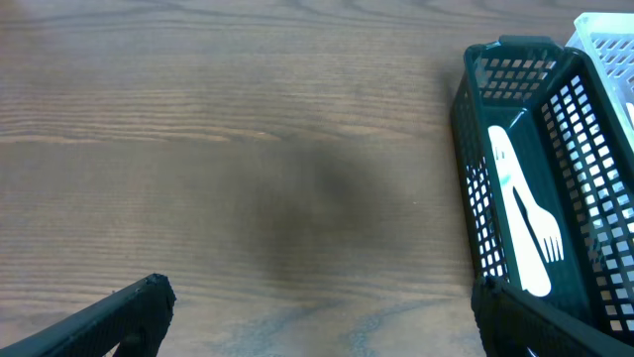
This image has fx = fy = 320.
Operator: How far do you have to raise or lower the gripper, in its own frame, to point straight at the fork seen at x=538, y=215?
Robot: It's 4 in down.
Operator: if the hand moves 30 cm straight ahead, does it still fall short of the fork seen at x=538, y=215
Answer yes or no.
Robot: No.
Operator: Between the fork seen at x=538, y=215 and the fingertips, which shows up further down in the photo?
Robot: In the photo, the fingertips appear further down.
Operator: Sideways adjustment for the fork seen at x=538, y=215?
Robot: Close to 9 in right.
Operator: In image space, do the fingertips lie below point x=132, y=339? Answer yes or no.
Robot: No.
